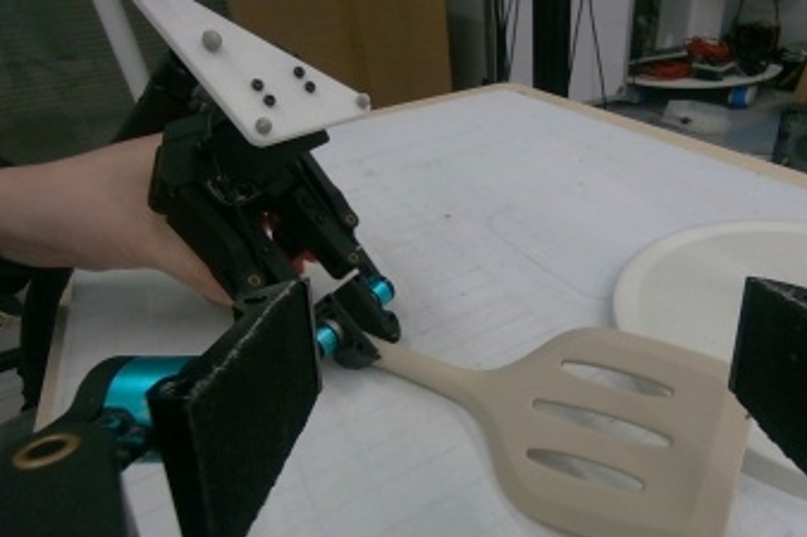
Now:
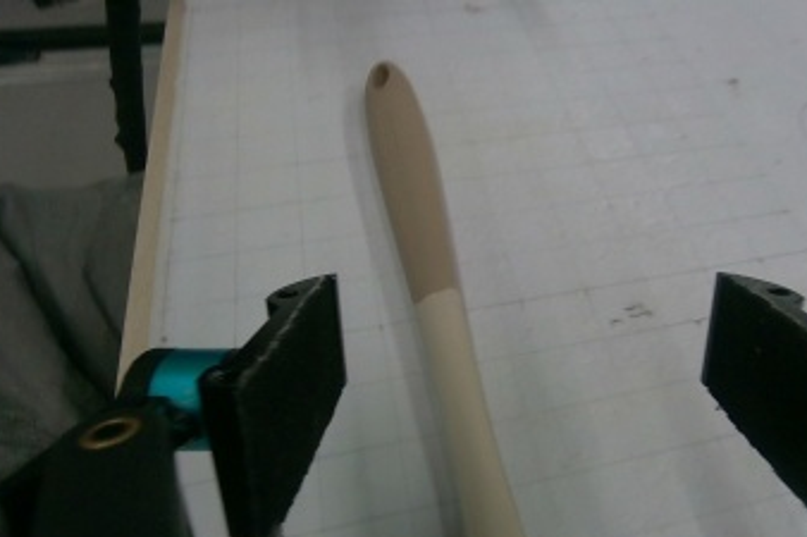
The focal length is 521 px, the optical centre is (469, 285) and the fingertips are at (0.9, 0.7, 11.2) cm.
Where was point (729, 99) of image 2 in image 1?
[445, 224]
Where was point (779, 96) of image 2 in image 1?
[476, 216]
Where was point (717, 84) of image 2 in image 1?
[438, 219]
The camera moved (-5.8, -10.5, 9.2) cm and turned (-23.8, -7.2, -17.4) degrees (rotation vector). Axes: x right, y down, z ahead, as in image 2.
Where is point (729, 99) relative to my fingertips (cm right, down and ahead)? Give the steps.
Same point in image 1: (445, 224)
Lens distortion: small
Corrected for the turn = (445, 224) rotated by (23.8, 7.2, 17.4) degrees = (571, -14)
Shift in x = 571 - 729 = -158 px
Pixels from centre = 571 - 469 = 102 px
Depth = (focal length · move right - pixels from centre · move ahead) / shift = (521 · (-5.8) - 102 · 9.2) / (-158) = (-3021.8 - 938.4) / (-158) = -3960.2 / (-158) = 25.1 cm
Right of the camera ≈ 12.6 cm
Down from the camera ≈ -9.1 cm
Offset = (right, down, depth) - fingertips = (12.6, -9.1, 25.1) - (0.9, 0.7, 11.2) = (11.7, -9.8, 13.9) cm
Between the fingers? no
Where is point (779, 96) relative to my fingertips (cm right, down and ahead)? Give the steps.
Same point in image 1: (476, 216)
Lens distortion: small
Corrected for the turn = (476, 216) rotated by (23.8, 7.2, 17.4) degrees = (609, -14)
Shift in x = 609 - 779 = -170 px
Pixels from centre = 609 - 469 = 140 px
Depth = (focal length · move right - pixels from centre · move ahead) / shift = (521 · (-5.8) - 140 · 9.2) / (-170) = (-3021.8 - 1288) / (-170) = -4309.8 / (-170) = 25.4 cm
Right of the camera ≈ 15.3 cm
Down from the camera ≈ -9.3 cm
Offset = (right, down, depth) - fingertips = (15.3, -9.3, 25.4) - (0.9, 0.7, 11.2) = (14.4, -10.0, 14.2) cm
Between the fingers? no
